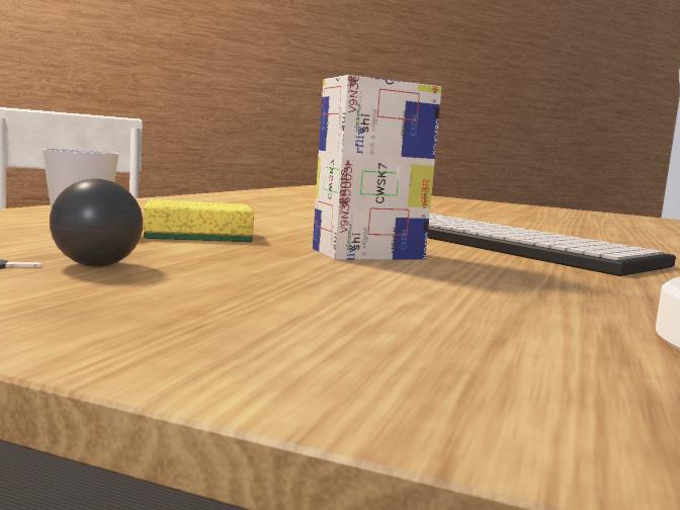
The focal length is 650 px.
What's nearer the camera in this picture, the ball at x=96, y=222 or the box at x=375, y=168? Reply in plain English.
Answer:
The ball sits closer.
Find the depth of the sponge at x=197, y=221. Use centimetres. Reply in plain English.
Answer:
65.6 cm, roughly.
Okay, the spot at pixel x=70, y=166 versus the spot at pixel x=495, y=406: which one's closer to the camera? Reply in plain English.
Answer:
The spot at pixel x=495, y=406 is closer to the camera.
Tell me the distance between the spot at pixel x=121, y=144 and the keyboard at x=548, y=246. Use centimetres. Reply in plain English.
Answer:
approx 168.3 cm
Depth estimate for the spot at pixel x=339, y=185, please. Use centimetres. Reply in plain English.
Answer:
59.3 cm or so.
If I drew a straight line from the ball at x=96, y=222 to the spot at pixel x=70, y=166, how long would it be (centimetres)? Reply in plain English.
Answer:
They're about 19.3 cm apart.
Could you check which is nearer to the camera, the keyboard at x=548, y=246 or the spot at pixel x=121, y=144? Reply in plain English.
Answer:
The closer one is the keyboard at x=548, y=246.
Checking: how far is the spot at pixel x=72, y=192 from my camera right now (centimetres)? Reply in plain English.
Answer:
Roughly 47.3 cm.
